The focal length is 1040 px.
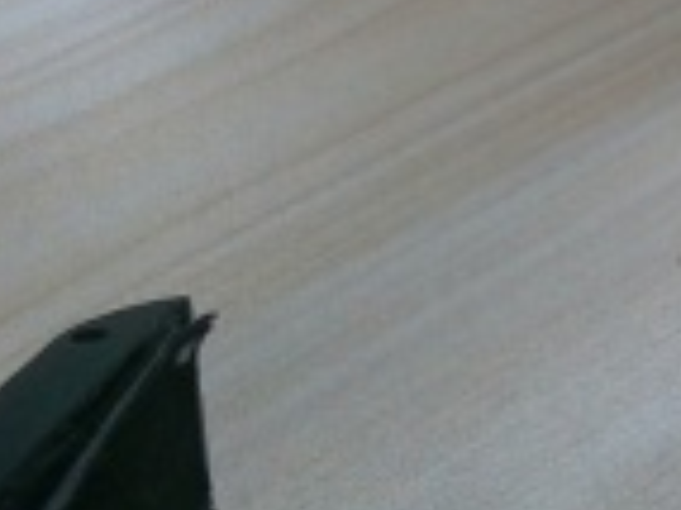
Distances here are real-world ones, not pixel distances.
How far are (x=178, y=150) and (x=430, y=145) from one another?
3.7 cm

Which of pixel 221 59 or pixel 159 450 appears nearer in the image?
pixel 159 450

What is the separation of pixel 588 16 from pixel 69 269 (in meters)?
0.09

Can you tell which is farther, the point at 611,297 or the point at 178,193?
the point at 178,193

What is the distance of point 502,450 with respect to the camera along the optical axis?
12.3 cm

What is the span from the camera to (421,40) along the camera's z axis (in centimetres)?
16.6

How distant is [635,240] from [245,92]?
0.211 feet

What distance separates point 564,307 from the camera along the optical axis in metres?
0.13

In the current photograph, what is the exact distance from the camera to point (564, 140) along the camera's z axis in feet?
0.49

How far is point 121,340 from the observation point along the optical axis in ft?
0.28

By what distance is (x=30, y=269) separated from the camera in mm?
150

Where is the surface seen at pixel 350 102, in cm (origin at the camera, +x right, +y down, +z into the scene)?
(0.2, -2.3, 16.0)

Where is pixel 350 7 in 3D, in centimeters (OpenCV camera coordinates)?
(0.2, -4.0, 17.2)

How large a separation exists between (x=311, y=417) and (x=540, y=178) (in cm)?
4.7

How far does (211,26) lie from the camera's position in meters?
0.17

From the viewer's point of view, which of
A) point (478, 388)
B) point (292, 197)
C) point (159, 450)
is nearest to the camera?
point (159, 450)

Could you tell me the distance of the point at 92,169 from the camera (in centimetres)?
15.9

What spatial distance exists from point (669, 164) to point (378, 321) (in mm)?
48

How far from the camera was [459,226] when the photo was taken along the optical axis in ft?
0.47

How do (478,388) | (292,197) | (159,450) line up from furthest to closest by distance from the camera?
(292,197) > (478,388) > (159,450)

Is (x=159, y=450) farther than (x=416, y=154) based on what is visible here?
No

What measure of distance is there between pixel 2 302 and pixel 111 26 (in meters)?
0.05

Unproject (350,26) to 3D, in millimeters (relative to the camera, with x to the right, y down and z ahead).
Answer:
(2, -37, 170)
